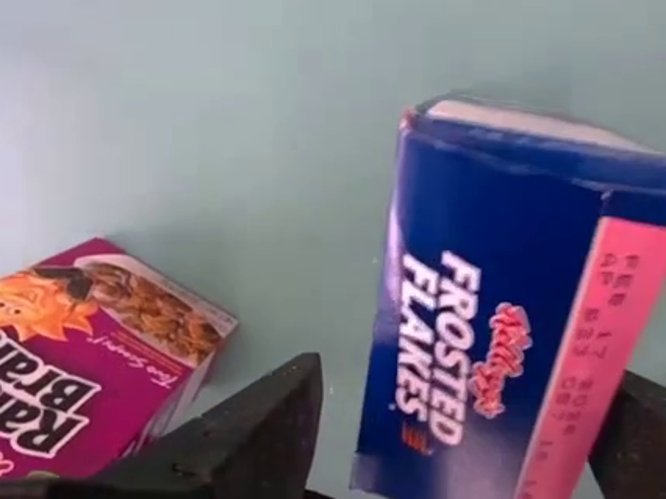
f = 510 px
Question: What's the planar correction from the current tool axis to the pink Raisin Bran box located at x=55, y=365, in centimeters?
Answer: left: 11.7 centimeters, down: 2.0 centimeters

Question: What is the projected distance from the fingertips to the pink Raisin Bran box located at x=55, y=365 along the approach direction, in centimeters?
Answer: 4.0 centimeters

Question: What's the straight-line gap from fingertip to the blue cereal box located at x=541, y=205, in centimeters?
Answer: 5.0 centimeters

